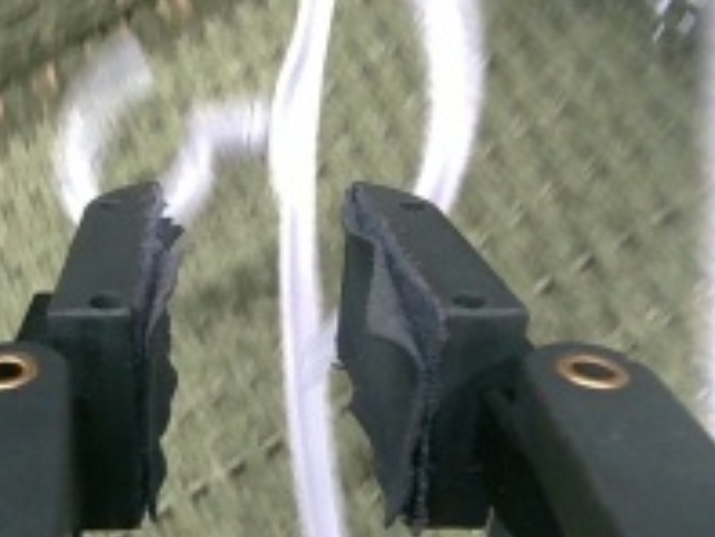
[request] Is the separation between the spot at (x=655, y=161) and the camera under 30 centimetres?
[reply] yes
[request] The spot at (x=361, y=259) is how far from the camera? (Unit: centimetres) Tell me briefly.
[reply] The camera sees the spot at (x=361, y=259) at a depth of 11.9 centimetres.
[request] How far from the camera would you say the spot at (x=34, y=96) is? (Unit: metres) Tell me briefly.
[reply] Along the camera's viewing axis, the spot at (x=34, y=96) is 0.294 metres out.
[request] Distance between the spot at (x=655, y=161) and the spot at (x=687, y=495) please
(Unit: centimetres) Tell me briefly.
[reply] Measured point to point, the spot at (x=655, y=161) and the spot at (x=687, y=495) are 19.7 centimetres apart.
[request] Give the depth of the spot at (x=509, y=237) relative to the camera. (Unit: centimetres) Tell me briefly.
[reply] Along the camera's viewing axis, the spot at (x=509, y=237) is 24.3 centimetres out.
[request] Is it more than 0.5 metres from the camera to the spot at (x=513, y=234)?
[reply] no
